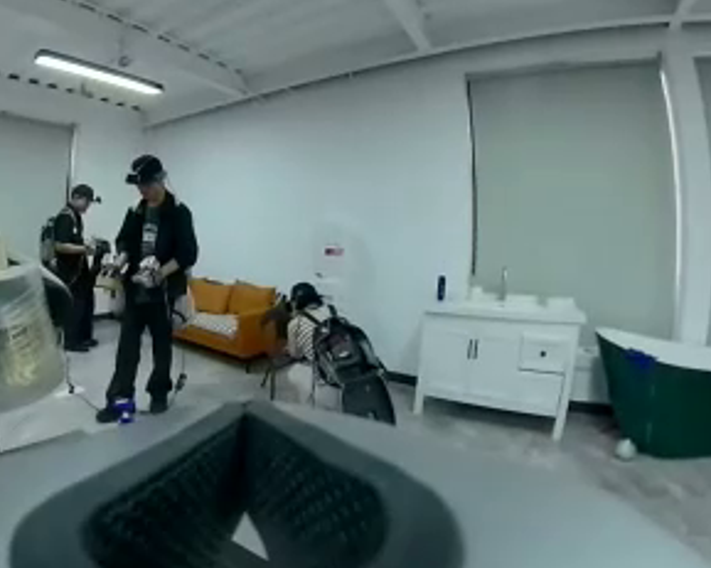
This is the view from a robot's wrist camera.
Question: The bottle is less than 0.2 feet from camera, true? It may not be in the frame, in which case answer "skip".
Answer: No

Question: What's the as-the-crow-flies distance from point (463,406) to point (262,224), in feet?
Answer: roughly 7.8 feet

